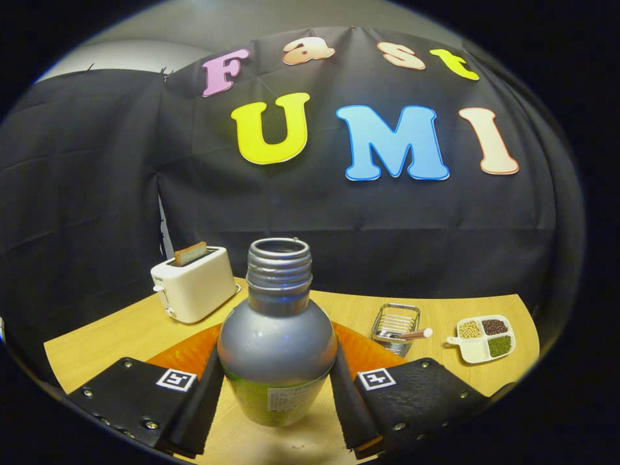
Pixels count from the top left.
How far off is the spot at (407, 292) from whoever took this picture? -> The camera is 61.8 cm from the spot at (407, 292).
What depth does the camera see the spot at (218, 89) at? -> Looks like 64.6 cm.
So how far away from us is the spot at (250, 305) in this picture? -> Roughly 9.3 cm from the viewpoint.
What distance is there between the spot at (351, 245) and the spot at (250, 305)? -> About 57.0 cm apart.
